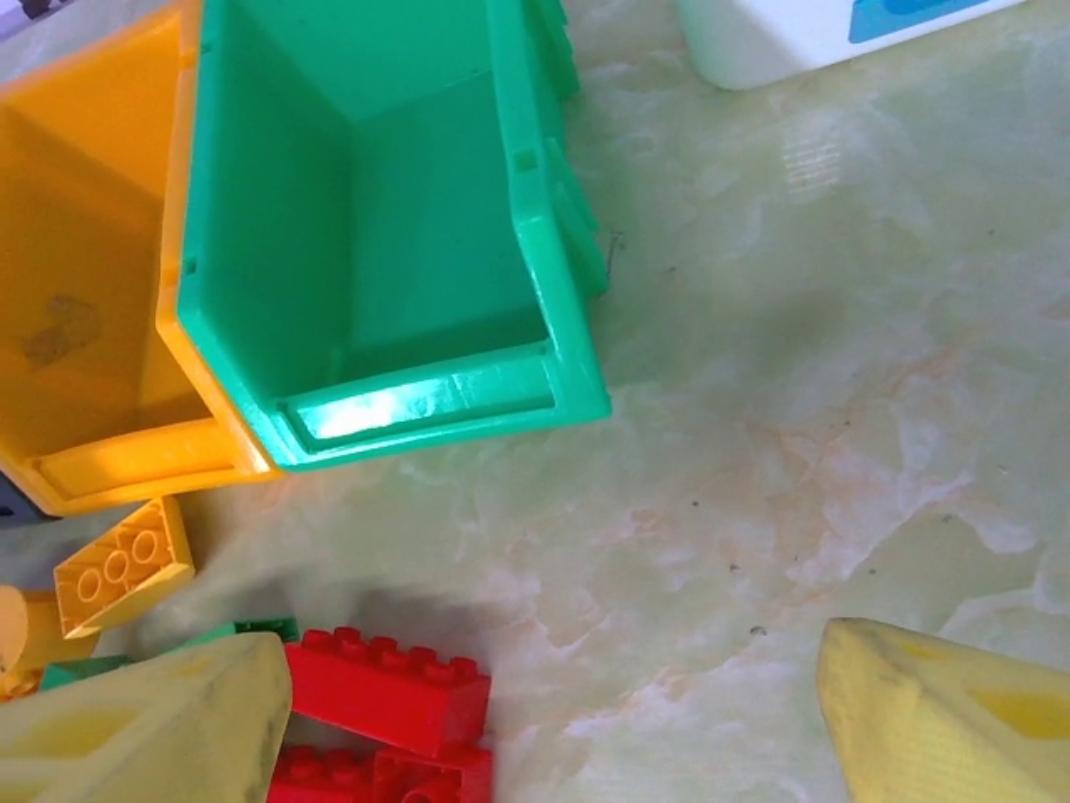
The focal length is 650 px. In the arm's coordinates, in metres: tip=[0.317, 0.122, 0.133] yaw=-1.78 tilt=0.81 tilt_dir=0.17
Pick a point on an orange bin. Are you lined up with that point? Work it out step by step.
Orange bin: at (84, 251)
Spot straight below the gripper: (696, 628)
Offset right in the picture ≈ -0.252 m
Offset up in the picture ≈ 0.166 m
Picture right, in the arm's axes = (cos(yaw), sin(yaw)) = (cos(-1.78), sin(-1.78)) = (-0.208, -0.978)
Picture up, in the arm's axes = (-sin(yaw), cos(yaw)) = (0.978, -0.208)
Move = offset right × picture right + offset up × picture up = -0.252 × (-0.208, -0.978) + 0.166 × (0.978, -0.208) = (0.215, 0.212) m
Goal = tip + move = (0.317, 0.122) + (0.215, 0.212) = (0.532, 0.334) m
Length of the move = √(0.215² + 0.212²) = 0.302 m
Lined up (within 0.02 m)? 0.302 ≥ 0.02, so no
